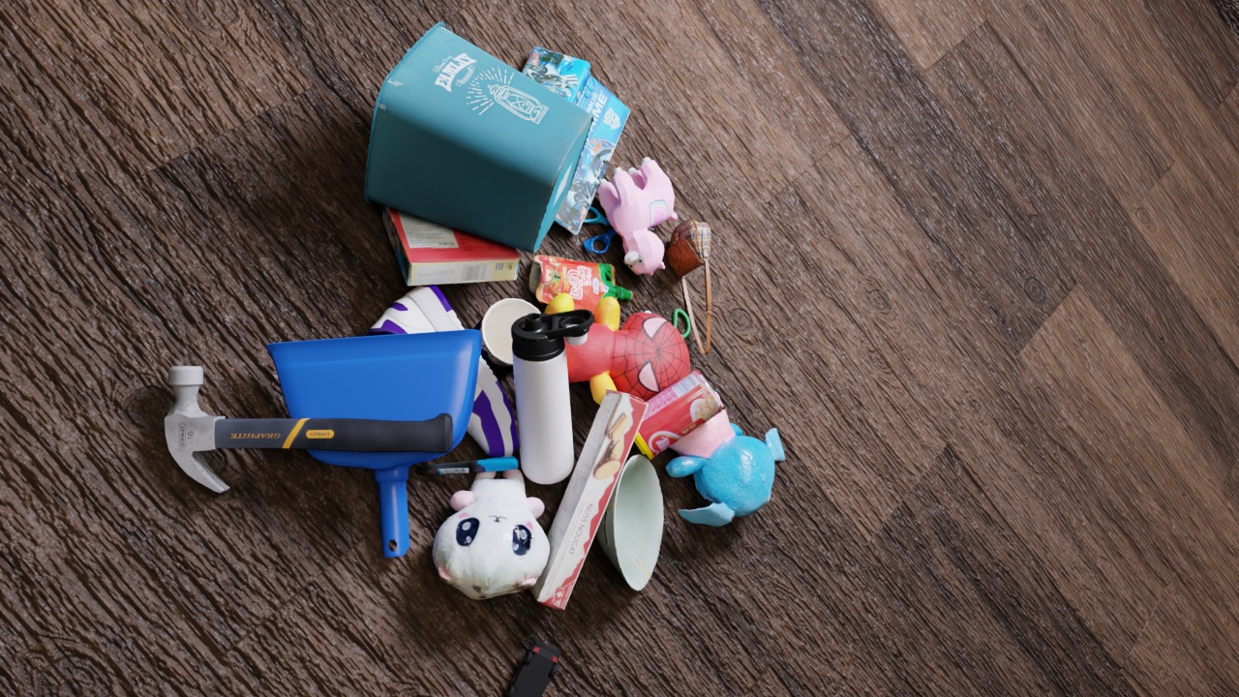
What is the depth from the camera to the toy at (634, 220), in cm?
128.3
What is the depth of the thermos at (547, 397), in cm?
109.1
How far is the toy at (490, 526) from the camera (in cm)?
108.5
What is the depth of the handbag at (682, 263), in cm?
128.9
